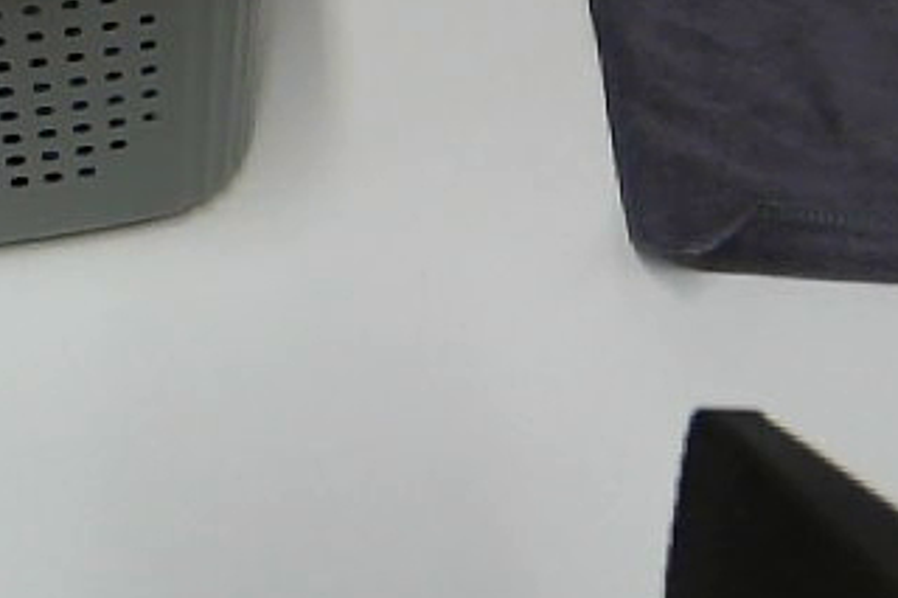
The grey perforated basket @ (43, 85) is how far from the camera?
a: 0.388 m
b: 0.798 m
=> a: 0.388 m
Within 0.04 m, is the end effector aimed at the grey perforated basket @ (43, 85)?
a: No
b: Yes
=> a: No
